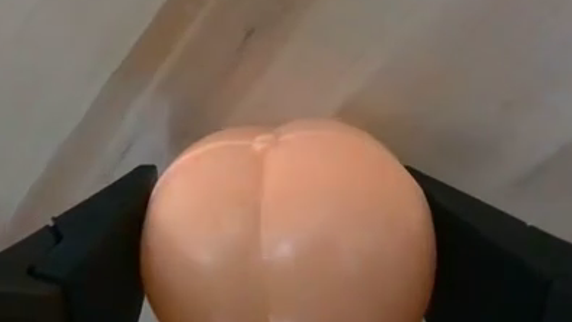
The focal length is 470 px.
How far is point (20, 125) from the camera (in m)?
0.122
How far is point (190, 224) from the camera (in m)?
0.076
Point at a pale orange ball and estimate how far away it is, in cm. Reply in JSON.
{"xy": [288, 235], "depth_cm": 7.2}
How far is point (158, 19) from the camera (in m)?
0.107
